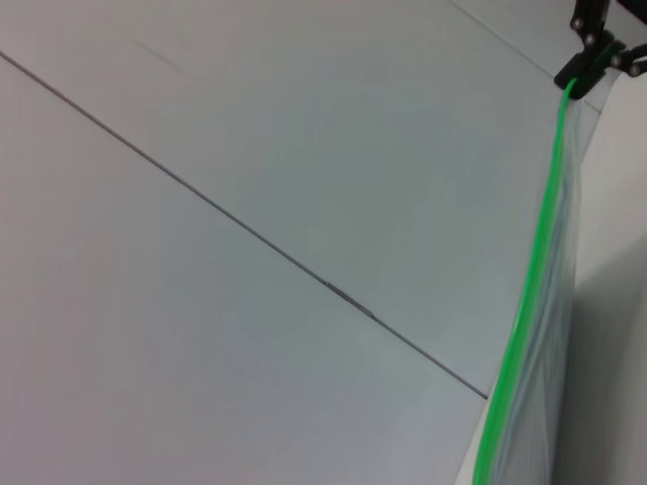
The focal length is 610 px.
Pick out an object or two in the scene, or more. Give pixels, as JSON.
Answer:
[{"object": "zipper", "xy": [531, 292]}]

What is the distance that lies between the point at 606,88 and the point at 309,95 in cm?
33.6

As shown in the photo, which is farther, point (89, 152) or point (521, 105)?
point (521, 105)

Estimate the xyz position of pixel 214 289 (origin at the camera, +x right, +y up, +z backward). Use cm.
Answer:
(-7.7, -3.3, -46.3)

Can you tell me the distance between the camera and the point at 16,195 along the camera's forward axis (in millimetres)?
431

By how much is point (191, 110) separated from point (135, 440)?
26.7cm

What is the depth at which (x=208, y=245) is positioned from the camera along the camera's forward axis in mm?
475

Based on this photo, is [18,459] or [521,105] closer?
[18,459]

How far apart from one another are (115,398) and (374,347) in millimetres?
195

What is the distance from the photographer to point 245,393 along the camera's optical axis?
1.448 feet

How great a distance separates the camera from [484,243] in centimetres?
55.1

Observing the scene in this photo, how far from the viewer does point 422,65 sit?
1.987 feet

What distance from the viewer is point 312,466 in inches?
17.23

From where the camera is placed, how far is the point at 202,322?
0.451 metres

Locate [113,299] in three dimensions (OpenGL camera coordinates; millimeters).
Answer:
(-141, -38, -430)

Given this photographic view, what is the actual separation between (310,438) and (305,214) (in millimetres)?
179

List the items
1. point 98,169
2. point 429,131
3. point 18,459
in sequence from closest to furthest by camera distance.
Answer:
point 18,459 → point 98,169 → point 429,131

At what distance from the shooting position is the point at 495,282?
540 mm
